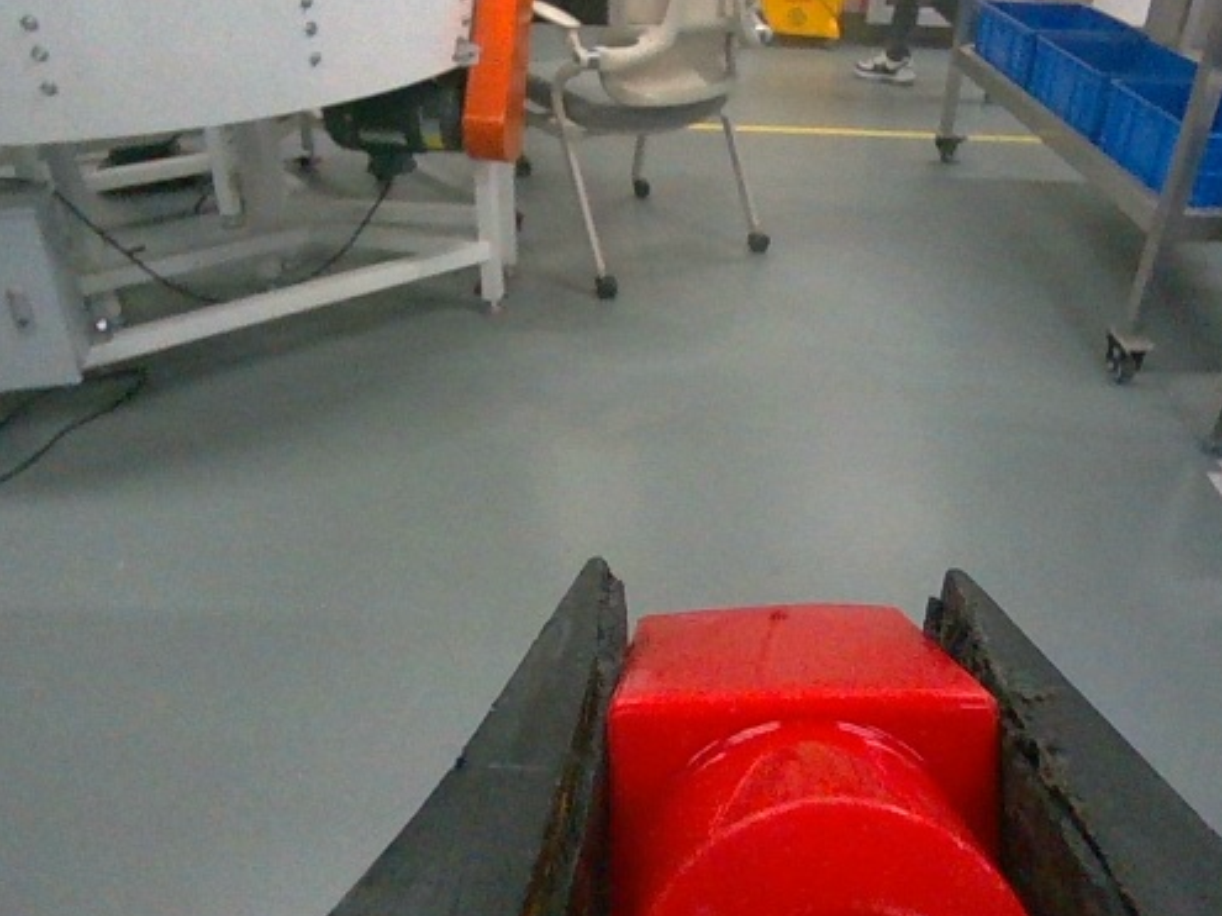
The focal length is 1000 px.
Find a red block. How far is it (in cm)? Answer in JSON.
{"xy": [796, 751], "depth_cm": 7.2}
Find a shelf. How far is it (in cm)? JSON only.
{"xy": [1166, 213], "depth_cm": 196.6}
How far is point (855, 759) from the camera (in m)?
0.07
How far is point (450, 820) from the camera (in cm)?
6.7
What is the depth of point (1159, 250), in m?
2.01
